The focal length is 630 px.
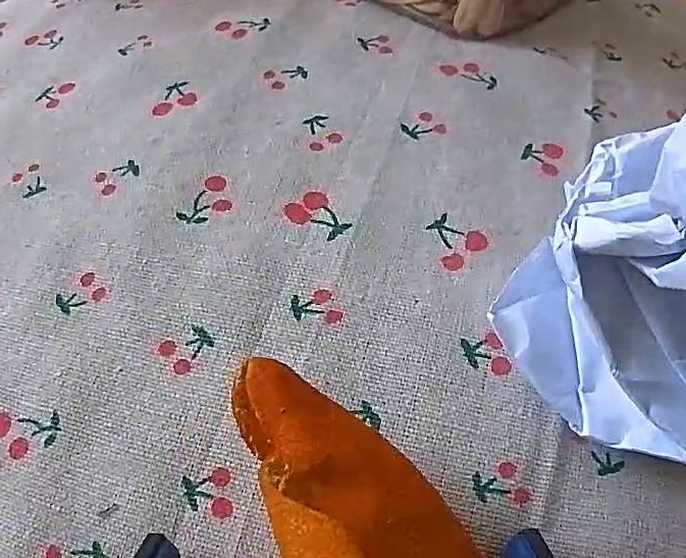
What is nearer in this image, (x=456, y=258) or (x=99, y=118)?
(x=456, y=258)

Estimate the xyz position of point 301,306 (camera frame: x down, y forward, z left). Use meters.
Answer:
(0.006, 0.145, 0.010)

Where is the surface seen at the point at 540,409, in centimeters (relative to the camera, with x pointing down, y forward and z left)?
(2.8, 13.1, -4.3)

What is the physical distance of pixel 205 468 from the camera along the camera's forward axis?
0.123 meters

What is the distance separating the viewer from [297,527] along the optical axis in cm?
9.6

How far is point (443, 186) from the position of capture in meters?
0.166

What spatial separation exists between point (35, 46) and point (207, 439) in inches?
6.99

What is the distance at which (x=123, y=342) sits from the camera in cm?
14.0

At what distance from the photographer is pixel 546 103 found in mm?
188

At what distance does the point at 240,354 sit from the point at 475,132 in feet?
0.313

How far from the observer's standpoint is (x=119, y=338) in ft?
0.462

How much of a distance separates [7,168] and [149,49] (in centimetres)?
6.5

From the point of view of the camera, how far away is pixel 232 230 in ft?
0.518

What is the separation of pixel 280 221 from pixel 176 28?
105mm

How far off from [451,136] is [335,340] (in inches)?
2.93

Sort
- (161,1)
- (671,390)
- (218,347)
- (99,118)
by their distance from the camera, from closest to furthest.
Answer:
1. (671,390)
2. (218,347)
3. (99,118)
4. (161,1)

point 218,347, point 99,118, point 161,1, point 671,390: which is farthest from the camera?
point 161,1

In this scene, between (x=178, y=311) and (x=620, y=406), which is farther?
(x=178, y=311)

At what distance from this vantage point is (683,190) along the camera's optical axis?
3.11 inches

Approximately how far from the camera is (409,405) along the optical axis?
5.17 inches

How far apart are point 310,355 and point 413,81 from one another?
10.1cm

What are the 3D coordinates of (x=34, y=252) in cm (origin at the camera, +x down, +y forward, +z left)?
(-1.0, 15.6, 8.3)

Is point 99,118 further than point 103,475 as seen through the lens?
Yes
